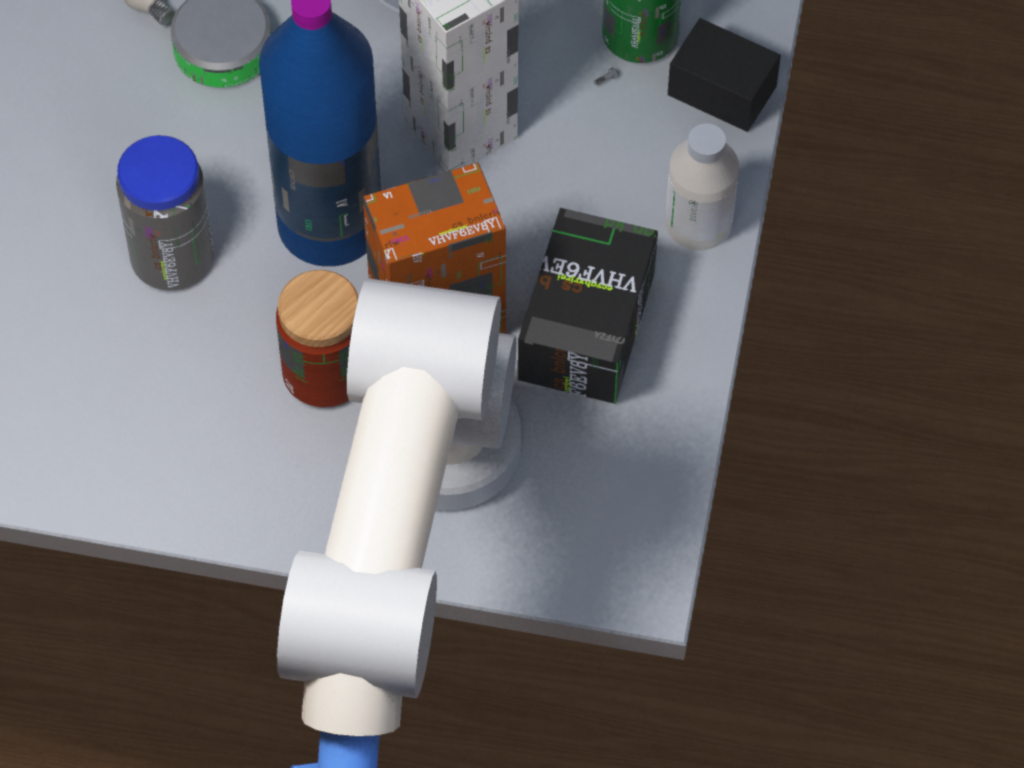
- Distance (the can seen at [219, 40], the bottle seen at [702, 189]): 0.44 m
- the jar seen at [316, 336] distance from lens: 2.55 m
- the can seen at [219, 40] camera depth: 2.78 m
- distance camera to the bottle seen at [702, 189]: 2.64 m
